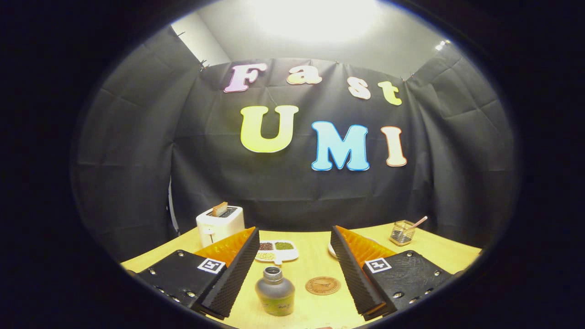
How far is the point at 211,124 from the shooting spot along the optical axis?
0.723 metres

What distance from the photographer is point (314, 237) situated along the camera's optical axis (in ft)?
1.726

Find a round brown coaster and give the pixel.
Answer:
[323, 286]

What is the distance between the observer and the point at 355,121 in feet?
2.591

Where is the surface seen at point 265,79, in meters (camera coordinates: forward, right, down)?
(0.788, -0.207, -0.678)

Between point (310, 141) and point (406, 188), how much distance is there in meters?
0.712

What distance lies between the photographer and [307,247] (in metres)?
0.448

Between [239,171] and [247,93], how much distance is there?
545mm

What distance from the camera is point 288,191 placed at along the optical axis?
716 millimetres

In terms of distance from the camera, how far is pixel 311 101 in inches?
30.57

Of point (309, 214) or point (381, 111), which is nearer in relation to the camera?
point (309, 214)

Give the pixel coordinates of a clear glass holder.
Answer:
(403,232)

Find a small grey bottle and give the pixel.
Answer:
(274,292)

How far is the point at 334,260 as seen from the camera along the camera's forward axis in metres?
0.368

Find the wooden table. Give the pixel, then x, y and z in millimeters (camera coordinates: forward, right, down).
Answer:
(311,256), at (396, 43, 308)

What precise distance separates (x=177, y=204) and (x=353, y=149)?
110.2cm

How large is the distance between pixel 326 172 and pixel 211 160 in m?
0.606

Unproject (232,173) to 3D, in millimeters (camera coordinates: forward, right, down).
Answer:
(708, -327, 21)

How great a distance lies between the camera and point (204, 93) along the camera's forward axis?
73.9cm

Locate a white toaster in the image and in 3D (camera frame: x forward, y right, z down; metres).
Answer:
(219, 224), at (0.374, -0.229, 0.183)

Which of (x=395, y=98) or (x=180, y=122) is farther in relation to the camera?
(x=395, y=98)
